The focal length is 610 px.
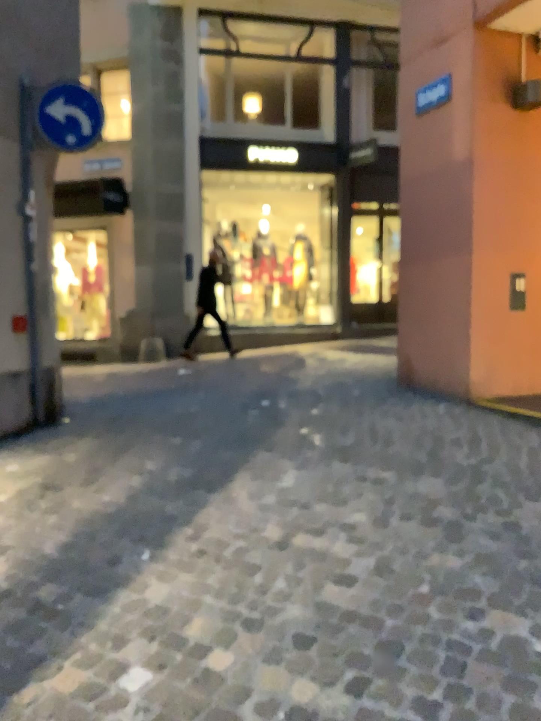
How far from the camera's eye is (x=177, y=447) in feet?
13.4

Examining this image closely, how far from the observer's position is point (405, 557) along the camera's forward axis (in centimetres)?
245

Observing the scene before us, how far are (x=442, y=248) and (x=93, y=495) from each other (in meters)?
3.29

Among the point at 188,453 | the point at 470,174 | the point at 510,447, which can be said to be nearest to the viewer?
the point at 510,447

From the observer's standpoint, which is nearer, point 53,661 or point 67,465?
point 53,661

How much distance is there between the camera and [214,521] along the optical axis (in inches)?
115

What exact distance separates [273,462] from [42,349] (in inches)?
89.2

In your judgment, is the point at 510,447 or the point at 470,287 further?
the point at 470,287

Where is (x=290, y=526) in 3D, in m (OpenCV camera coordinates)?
(0.10, 0.81, 2.81)

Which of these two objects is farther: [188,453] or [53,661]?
[188,453]

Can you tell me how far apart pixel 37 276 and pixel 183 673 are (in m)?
3.63

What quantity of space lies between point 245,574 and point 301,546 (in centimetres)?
31

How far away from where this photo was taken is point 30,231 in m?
4.70

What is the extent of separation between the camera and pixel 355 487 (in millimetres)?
3219

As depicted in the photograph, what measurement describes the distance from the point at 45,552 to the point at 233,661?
1228mm

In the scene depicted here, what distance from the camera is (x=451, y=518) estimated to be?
2777 millimetres

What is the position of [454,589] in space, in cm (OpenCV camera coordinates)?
(67, 86, 221)

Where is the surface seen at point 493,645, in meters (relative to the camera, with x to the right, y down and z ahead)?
(0.70, 0.92, 1.89)

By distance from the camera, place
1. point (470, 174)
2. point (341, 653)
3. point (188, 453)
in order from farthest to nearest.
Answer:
point (470, 174)
point (188, 453)
point (341, 653)

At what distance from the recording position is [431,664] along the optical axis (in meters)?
1.83

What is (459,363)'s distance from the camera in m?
4.84

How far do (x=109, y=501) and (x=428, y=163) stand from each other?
3.64 metres

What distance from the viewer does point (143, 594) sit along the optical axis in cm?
232
